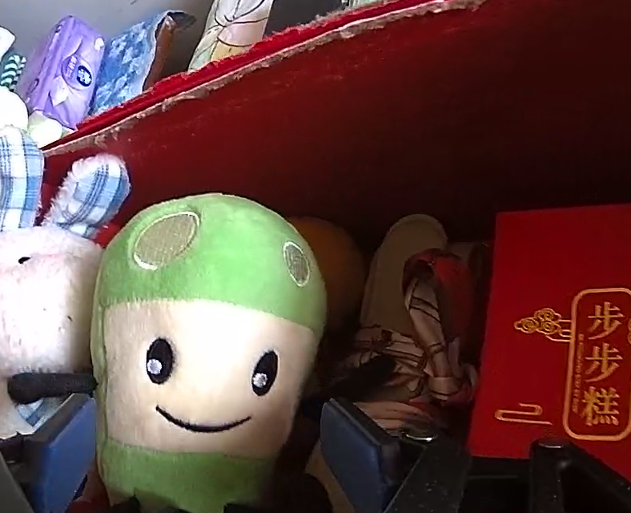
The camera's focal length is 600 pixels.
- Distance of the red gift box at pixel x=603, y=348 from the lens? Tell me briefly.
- Along the camera's viewing axis, the red gift box at pixel x=603, y=348 is 164 mm out.
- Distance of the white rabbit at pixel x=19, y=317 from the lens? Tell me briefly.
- Along the camera's viewing axis, the white rabbit at pixel x=19, y=317 is 198 mm out.
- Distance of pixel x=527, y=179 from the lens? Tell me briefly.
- Along the camera's viewing axis, pixel x=527, y=179 is 198 mm out.
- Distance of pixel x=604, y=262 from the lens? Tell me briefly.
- Along the camera's viewing axis, pixel x=604, y=262 is 174 mm out.
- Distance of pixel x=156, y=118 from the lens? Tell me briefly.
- Along the camera's viewing axis, pixel x=156, y=118 is 210 mm out.
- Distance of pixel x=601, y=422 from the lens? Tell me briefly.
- Along the camera's viewing axis, pixel x=601, y=422 is 154 mm out.
